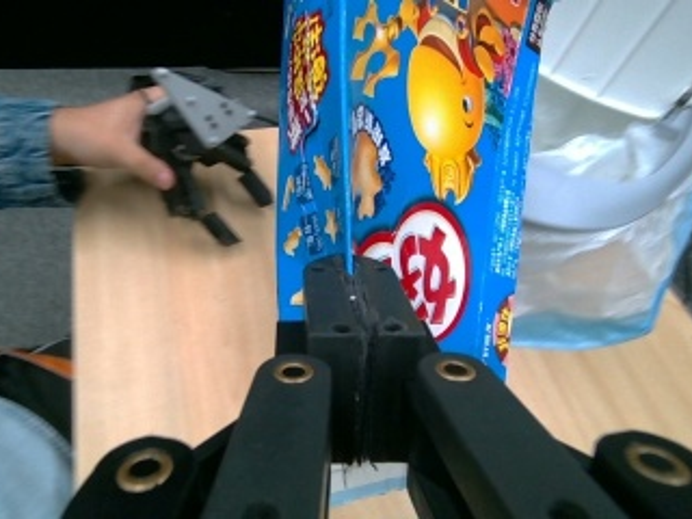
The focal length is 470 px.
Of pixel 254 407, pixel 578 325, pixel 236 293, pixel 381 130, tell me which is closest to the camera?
pixel 254 407

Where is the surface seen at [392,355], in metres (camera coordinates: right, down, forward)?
(0.008, 0.016, 0.082)

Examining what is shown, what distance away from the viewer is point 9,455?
14.08 inches

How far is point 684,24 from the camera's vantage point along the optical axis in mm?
269

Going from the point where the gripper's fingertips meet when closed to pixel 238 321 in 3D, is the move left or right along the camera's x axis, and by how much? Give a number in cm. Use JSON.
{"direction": "left", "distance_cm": 9.6}

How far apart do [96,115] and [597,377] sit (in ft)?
1.68

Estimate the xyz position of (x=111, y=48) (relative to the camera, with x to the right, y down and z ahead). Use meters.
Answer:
(-0.693, -0.624, 1.325)

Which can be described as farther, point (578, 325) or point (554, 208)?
point (578, 325)

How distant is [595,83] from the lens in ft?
1.01

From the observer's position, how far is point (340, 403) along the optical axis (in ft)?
0.26

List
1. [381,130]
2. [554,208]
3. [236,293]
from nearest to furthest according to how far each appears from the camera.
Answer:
[381,130], [554,208], [236,293]

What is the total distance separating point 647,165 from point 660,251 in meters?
0.04

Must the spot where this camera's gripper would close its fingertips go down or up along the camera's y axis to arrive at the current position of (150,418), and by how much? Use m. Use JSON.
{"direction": "down", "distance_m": 0.119}

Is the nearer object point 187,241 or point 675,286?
point 187,241

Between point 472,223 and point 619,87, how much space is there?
22.6 centimetres

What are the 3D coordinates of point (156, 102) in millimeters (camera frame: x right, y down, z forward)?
(-159, -132, 381)

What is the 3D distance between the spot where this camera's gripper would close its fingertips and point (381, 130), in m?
0.05

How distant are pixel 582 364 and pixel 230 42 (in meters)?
1.35

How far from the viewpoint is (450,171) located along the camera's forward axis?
13.6 centimetres

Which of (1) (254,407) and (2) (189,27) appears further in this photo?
(2) (189,27)

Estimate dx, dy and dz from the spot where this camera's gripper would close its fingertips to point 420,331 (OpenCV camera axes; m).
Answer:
(0.014, 0.006, -0.030)

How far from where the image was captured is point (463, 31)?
13.0 centimetres

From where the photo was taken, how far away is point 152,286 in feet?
1.39

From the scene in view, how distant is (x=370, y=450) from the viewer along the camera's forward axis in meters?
0.08

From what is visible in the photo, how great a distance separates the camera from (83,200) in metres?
0.46

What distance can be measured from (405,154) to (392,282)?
0.05 metres

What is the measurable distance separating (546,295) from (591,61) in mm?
158
